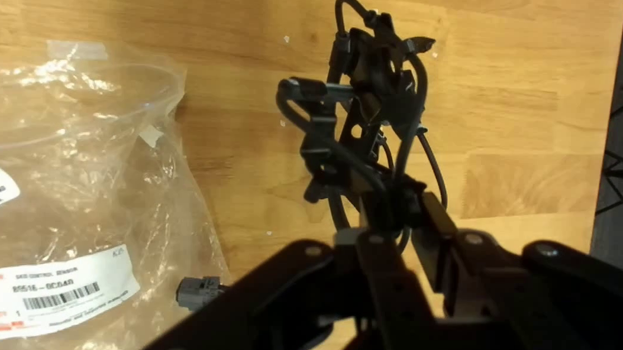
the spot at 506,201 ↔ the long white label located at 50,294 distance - 47 cm
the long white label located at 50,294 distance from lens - 28 cm
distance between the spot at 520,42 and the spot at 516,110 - 8 cm
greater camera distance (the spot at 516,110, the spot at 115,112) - the spot at 516,110
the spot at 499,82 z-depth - 49 cm
